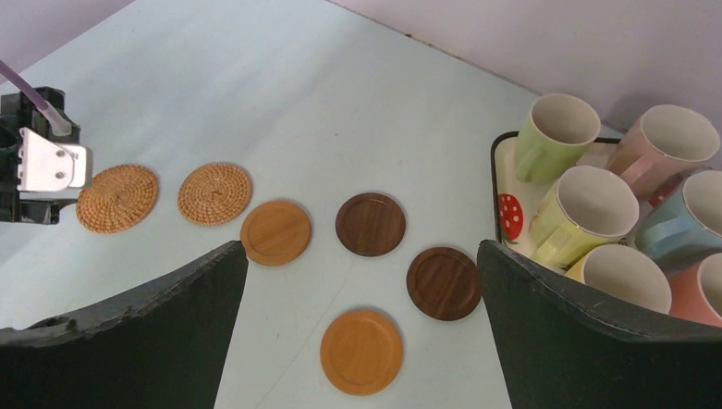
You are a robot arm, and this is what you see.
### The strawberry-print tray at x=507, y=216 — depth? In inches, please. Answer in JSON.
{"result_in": 20.3}

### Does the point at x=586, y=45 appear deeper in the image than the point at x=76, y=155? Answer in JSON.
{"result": true}

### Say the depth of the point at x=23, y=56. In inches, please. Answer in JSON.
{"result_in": 27.6}

